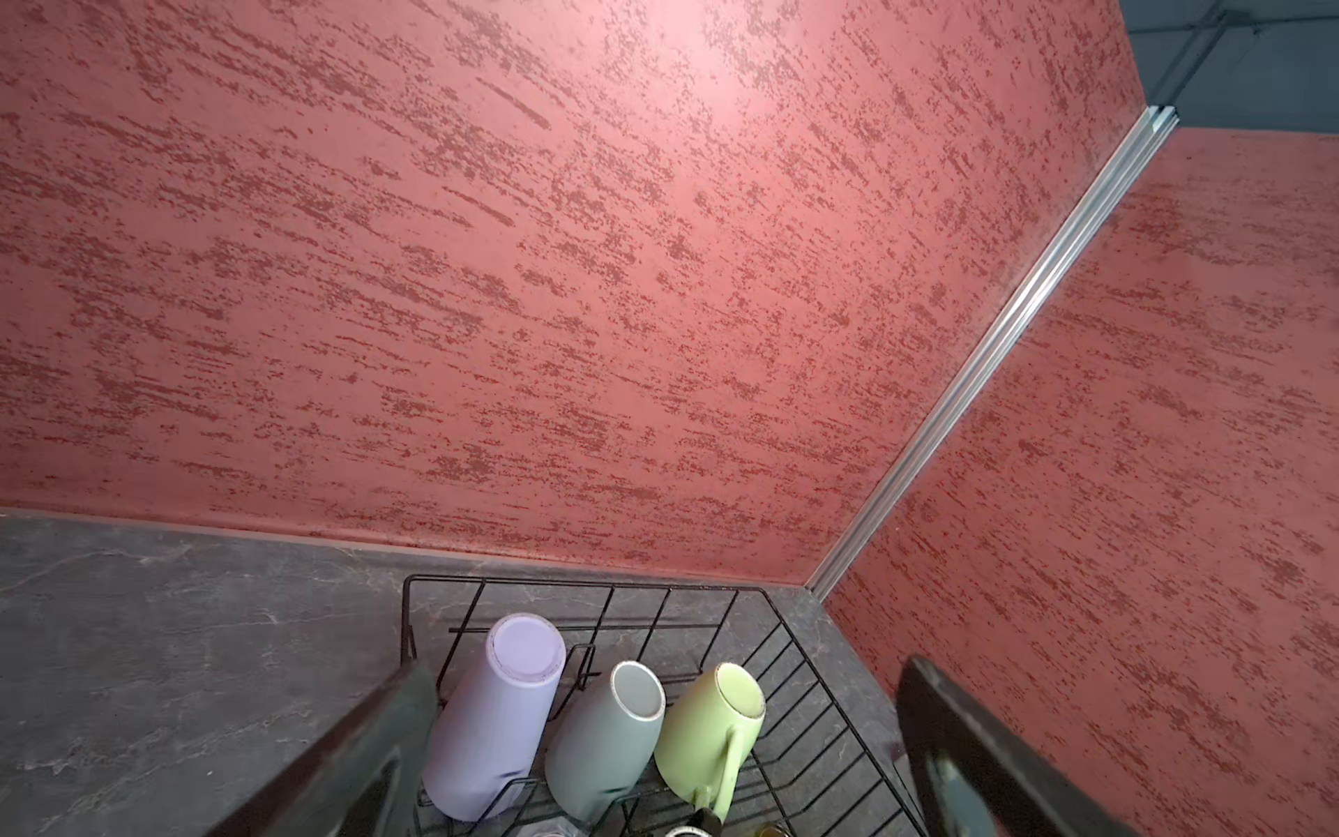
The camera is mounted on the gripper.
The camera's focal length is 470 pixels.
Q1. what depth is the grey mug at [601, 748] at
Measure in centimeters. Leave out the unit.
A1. 37.3

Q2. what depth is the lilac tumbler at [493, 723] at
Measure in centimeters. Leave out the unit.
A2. 32.6

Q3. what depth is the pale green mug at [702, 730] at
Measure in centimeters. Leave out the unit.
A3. 43.6

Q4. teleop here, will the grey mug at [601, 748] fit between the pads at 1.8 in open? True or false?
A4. false

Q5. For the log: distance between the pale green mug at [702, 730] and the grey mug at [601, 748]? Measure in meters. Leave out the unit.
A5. 0.110

